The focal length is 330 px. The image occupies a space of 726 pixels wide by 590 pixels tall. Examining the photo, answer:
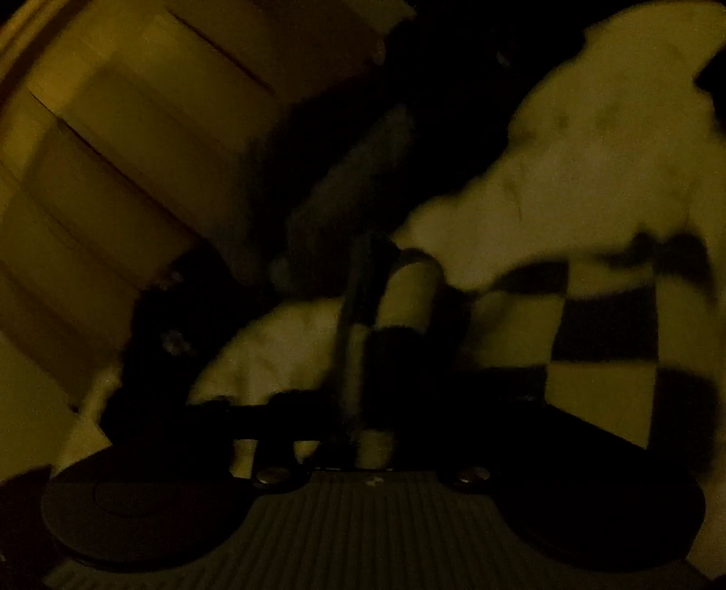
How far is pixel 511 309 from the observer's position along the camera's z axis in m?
0.187

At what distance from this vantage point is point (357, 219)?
327mm

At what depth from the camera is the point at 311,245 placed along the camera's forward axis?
34.5 centimetres

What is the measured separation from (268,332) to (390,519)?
0.359m

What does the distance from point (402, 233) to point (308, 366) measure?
0.530ft

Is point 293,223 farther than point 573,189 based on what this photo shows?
Yes

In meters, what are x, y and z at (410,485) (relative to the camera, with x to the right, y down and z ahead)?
(0.008, 0.036, 0.055)

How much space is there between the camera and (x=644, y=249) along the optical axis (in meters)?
0.138

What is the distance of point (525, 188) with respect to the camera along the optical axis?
20.8 centimetres

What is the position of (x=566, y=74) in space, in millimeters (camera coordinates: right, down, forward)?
(192, -215, 232)

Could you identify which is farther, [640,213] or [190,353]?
[190,353]

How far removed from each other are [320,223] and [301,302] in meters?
0.100

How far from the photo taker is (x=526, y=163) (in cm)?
21.8

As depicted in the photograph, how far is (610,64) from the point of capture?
19.1 centimetres

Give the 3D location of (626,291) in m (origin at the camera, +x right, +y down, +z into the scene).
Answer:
(0.136, -0.002, 0.140)

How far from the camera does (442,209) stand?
28.5 cm

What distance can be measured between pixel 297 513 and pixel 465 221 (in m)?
0.237

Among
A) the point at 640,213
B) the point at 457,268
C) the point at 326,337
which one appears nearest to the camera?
the point at 640,213

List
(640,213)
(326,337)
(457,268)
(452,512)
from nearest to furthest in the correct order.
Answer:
(452,512)
(640,213)
(457,268)
(326,337)

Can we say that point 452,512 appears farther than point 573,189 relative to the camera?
No

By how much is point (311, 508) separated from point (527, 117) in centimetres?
33.0

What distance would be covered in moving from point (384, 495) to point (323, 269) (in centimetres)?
31.1

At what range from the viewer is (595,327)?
0.478ft
